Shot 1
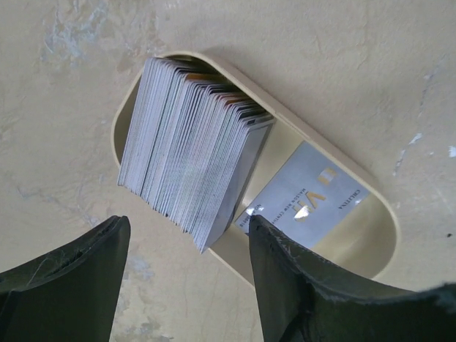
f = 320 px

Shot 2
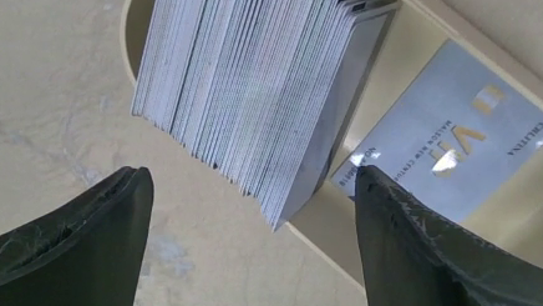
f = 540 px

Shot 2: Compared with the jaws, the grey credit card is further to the right in the image.
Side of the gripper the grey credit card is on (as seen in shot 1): right
